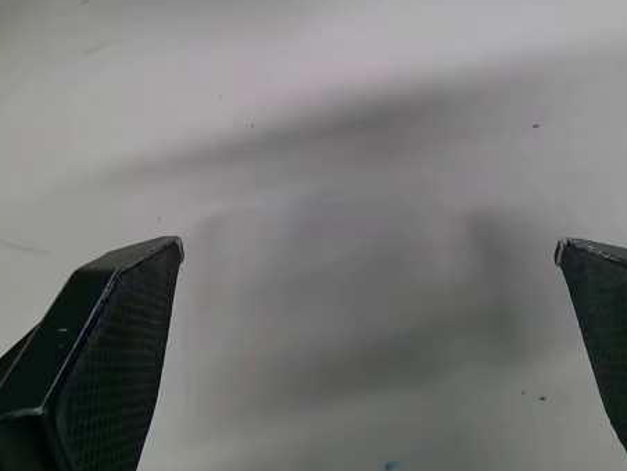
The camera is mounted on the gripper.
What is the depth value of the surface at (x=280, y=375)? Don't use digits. thirteen centimetres
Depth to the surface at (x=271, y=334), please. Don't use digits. thirteen centimetres
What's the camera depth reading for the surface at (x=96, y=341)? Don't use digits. seven centimetres
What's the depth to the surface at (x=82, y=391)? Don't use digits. six centimetres
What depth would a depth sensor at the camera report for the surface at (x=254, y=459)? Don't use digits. twelve centimetres
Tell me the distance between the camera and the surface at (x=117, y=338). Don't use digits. seven centimetres
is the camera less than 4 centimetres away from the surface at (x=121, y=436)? no
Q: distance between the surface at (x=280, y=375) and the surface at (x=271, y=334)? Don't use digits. one centimetre
